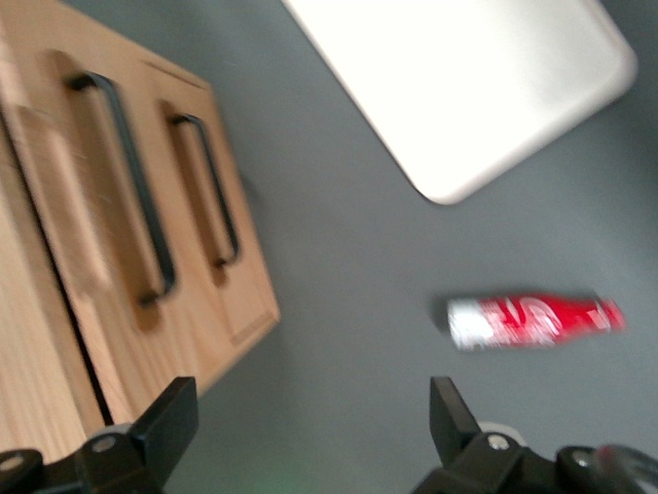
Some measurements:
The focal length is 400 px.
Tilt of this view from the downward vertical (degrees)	15 degrees
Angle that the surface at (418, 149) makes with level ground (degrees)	1 degree
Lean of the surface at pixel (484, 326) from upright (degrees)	82 degrees
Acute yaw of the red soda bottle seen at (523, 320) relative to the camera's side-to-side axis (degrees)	5 degrees
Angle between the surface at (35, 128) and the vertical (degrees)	12 degrees
